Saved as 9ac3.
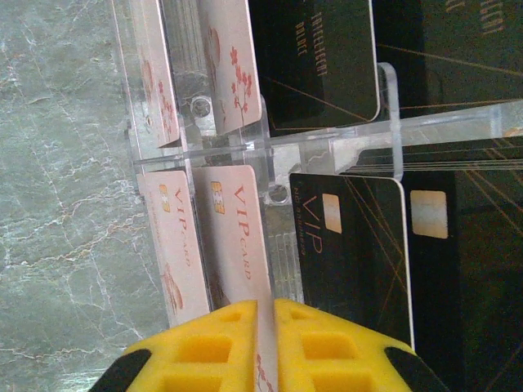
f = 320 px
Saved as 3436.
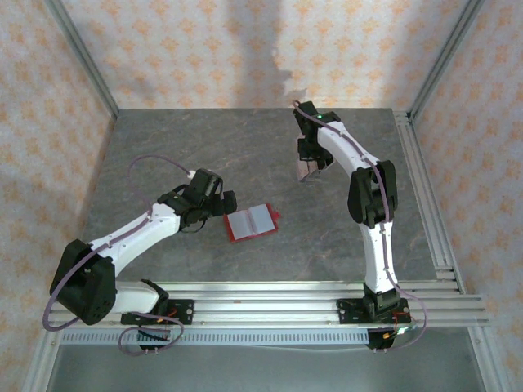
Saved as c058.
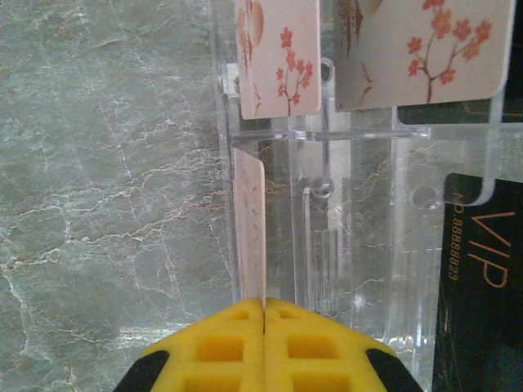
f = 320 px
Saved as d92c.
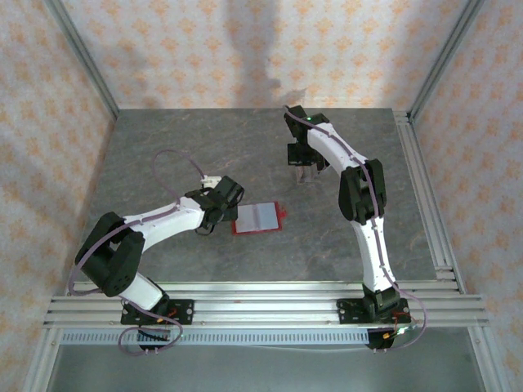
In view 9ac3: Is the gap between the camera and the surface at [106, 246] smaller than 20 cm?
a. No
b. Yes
b
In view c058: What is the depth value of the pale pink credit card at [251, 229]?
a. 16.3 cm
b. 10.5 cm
b
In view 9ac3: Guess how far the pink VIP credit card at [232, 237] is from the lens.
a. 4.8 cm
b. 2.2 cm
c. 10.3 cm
c
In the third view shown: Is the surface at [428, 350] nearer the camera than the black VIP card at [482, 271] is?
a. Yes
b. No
b
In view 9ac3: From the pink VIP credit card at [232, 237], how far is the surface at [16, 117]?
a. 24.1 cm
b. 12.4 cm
b
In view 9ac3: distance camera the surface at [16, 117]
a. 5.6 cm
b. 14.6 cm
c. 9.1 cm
b
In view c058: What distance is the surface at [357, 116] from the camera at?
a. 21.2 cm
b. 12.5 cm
b
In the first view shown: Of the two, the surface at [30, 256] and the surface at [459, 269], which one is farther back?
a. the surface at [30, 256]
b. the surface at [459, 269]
a
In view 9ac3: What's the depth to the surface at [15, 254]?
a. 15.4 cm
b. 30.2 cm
a
